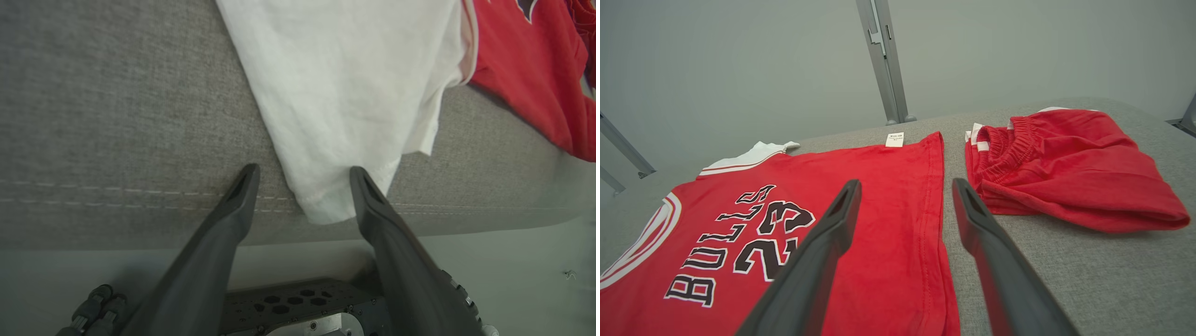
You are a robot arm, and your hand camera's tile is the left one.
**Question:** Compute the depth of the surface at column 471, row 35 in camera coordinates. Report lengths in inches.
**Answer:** roughly 4.8 in

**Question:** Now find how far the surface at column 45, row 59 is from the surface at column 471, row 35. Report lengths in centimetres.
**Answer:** roughly 18.2 cm

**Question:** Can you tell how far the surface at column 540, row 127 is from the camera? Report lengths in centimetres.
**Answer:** roughly 17.4 cm

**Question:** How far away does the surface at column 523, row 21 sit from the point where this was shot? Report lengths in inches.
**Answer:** roughly 5.8 in

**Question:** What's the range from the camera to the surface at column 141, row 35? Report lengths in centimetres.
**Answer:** roughly 6.9 cm

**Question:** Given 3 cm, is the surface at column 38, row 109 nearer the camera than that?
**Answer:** no

